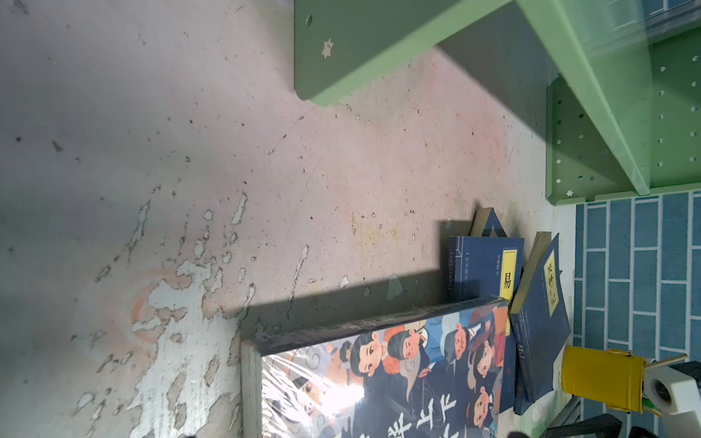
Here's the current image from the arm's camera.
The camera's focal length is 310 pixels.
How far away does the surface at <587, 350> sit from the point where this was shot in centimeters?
About 57.8 cm.

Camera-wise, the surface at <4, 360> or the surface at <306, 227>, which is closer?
The surface at <4, 360>.

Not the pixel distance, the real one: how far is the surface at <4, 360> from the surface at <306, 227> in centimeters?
About 13.5 cm.

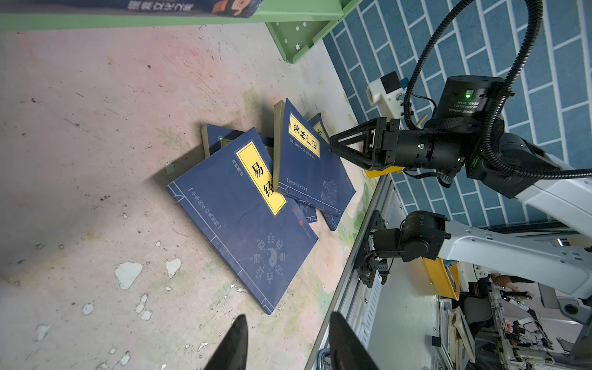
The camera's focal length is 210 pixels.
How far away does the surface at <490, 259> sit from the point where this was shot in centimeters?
About 34.6 cm.

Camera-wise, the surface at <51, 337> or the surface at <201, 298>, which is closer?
The surface at <51, 337>.

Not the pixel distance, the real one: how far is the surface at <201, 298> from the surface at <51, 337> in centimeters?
About 10.6 cm.

